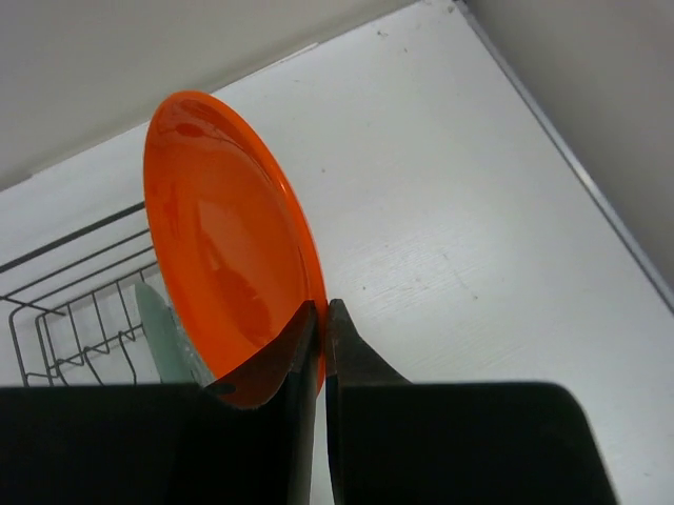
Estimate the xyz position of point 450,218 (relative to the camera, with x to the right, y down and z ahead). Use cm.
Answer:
(13.0, -4.4, 48.6)

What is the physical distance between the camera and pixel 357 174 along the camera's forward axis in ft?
1.67

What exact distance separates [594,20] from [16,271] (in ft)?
2.37

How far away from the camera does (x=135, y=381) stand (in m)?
0.46

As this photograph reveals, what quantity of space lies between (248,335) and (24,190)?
50.9 centimetres

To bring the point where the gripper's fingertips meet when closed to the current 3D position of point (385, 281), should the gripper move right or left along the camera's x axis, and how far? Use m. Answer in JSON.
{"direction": "right", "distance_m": 0.058}

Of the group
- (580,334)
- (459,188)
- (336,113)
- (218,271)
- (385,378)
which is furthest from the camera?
(336,113)

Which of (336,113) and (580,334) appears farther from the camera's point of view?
(336,113)

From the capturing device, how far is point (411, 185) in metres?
0.50

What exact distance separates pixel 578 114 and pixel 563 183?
3.56 inches

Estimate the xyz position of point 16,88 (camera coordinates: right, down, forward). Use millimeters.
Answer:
(-342, -177, 436)

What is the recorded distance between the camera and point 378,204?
19.54 inches

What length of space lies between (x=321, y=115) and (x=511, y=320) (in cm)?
33.7

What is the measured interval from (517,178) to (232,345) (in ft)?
1.35

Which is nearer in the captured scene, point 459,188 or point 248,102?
point 459,188

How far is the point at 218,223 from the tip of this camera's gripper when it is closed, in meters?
0.08

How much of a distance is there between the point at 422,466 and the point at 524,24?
2.049 ft

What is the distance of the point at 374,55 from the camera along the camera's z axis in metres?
0.55

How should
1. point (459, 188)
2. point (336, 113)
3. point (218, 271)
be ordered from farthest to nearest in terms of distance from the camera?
point (336, 113) → point (459, 188) → point (218, 271)

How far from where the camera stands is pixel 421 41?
55.1 cm

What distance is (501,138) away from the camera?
50.7 cm

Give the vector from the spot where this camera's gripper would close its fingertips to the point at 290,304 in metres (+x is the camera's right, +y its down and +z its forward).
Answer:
(-0.016, 0.002, 0.029)

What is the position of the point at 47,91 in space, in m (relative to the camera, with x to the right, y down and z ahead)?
(-0.321, -0.182, 0.454)

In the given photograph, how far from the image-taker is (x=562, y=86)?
1.653 ft

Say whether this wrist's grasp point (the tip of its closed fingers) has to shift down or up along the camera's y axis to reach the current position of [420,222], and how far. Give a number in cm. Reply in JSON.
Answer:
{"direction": "up", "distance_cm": 5.8}

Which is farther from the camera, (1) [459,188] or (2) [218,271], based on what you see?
(1) [459,188]

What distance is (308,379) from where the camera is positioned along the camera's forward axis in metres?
0.09
